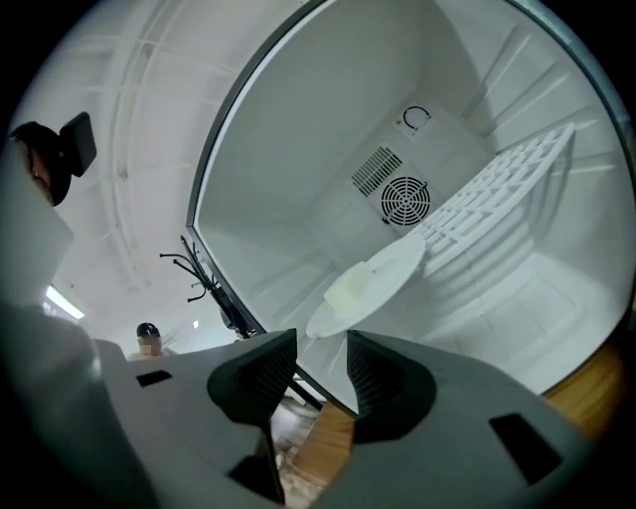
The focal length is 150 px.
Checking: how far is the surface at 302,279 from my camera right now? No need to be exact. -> I'd say 23 cm.
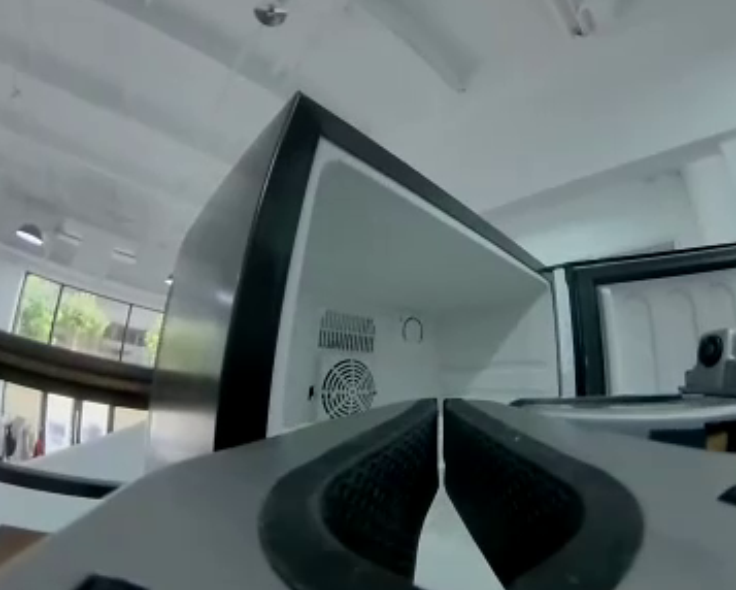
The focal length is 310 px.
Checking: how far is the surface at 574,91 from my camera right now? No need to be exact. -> I'd say 197 cm.
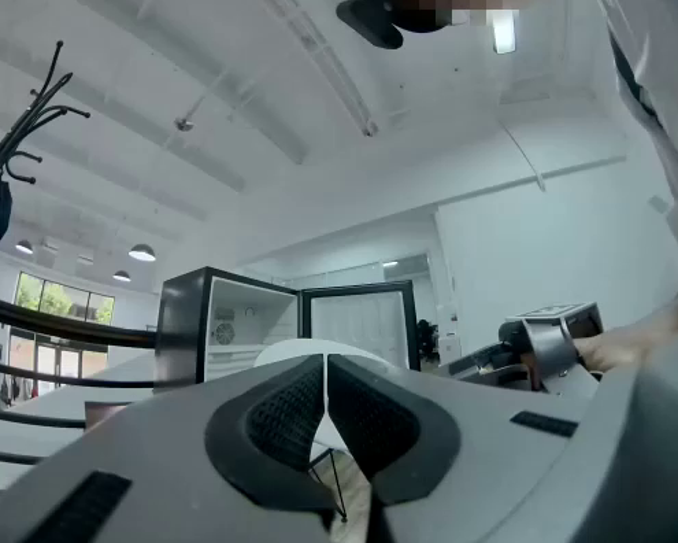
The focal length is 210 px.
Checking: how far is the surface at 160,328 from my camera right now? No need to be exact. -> I'd say 74 cm.
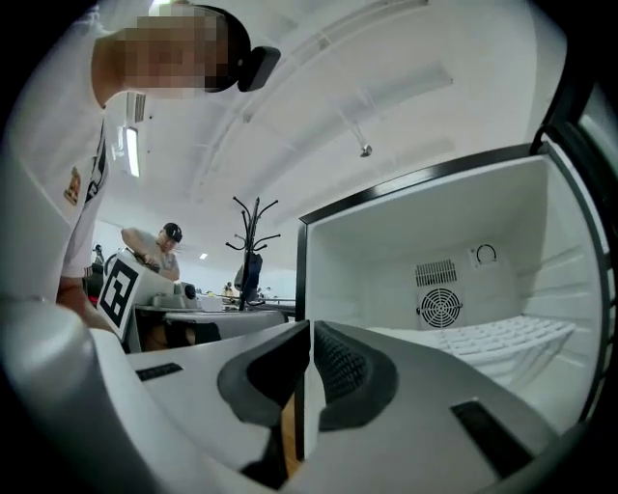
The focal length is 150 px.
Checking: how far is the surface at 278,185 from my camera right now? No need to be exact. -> I'd say 376 cm.
